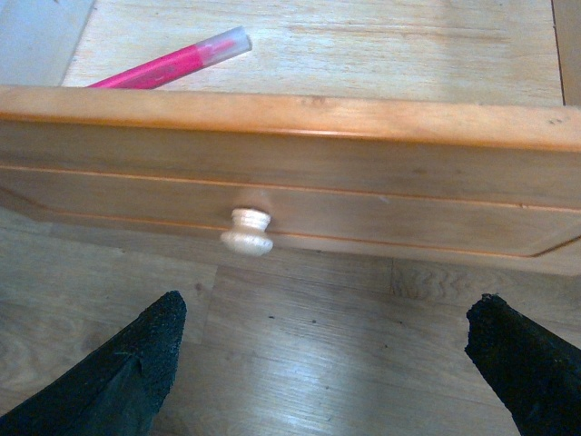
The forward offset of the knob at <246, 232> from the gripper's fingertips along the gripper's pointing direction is 6.6 cm.
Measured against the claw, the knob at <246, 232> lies left.
